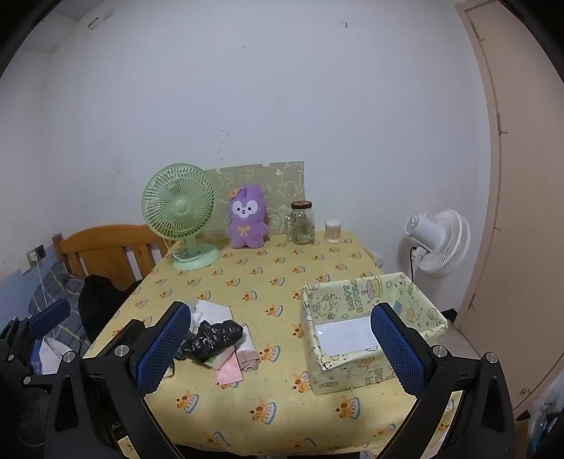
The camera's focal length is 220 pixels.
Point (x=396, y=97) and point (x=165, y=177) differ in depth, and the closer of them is point (x=165, y=177).
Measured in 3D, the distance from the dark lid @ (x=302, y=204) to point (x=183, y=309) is 643 mm.
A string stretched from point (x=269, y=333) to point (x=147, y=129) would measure 862 mm.
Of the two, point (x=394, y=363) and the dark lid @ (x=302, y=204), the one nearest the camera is point (x=394, y=363).
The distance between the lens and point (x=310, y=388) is 266 mm.
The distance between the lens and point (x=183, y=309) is 100 mm.
